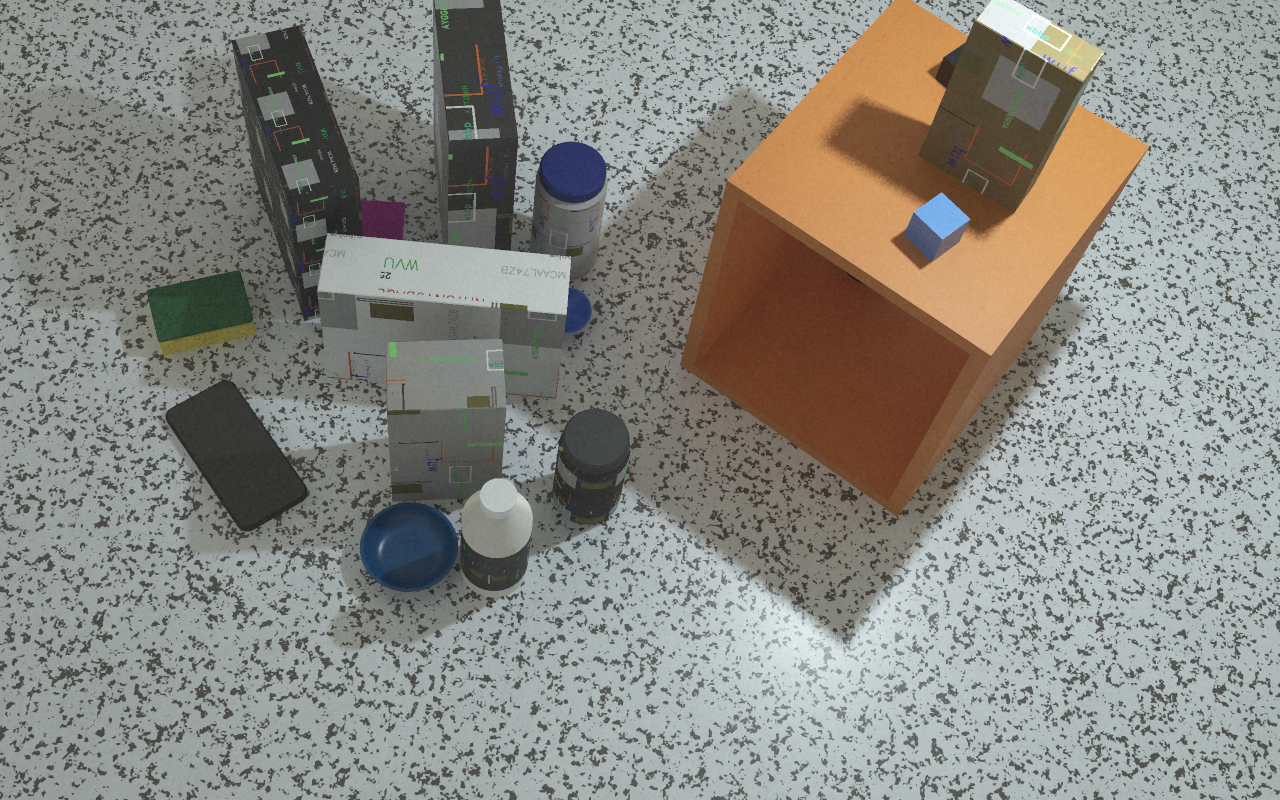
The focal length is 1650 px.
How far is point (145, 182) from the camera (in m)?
1.603
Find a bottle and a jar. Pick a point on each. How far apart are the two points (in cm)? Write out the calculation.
Bottle: pixel (495, 539), depth ≈ 134.1 cm
Jar: pixel (591, 466), depth ≈ 137.8 cm
Offset in the image plane ≈ 9.6 cm
Depth offset = 137.8 - 134.1 = 3.7 cm
Total distance = √(offset in the image plane² + depth offset²) = √(9.6² + 3.7²) = 10.3 cm
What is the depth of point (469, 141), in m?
1.384
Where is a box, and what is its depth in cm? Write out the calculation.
Pixel: (1008, 101)
Edge pixels: (953, 74), (1061, 132)
Span in the image = √((1061 - 953)² + (132 - 74)²) = 123 px
True span ≈ 9.2 cm
Depth = focal length · true span / span in the image = 1650 · 9.2 / 123 = 123.4 cm
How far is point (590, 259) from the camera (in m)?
1.579
